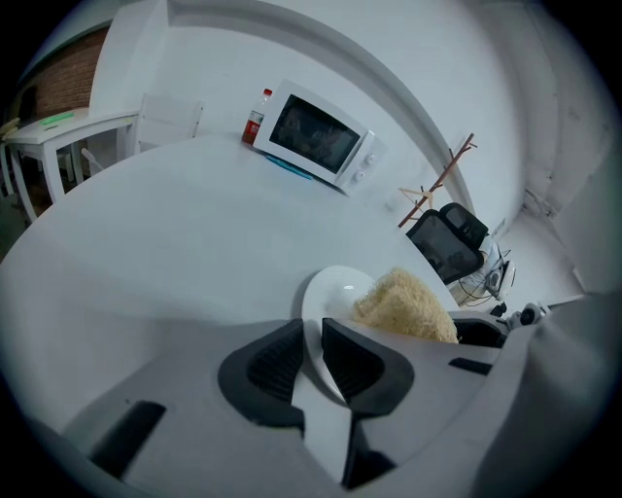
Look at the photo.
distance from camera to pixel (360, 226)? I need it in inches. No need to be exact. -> 14
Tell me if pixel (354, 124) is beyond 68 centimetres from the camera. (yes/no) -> No
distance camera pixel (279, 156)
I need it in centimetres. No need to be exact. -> 43
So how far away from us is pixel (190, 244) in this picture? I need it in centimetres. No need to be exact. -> 10
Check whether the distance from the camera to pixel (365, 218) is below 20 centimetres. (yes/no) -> No
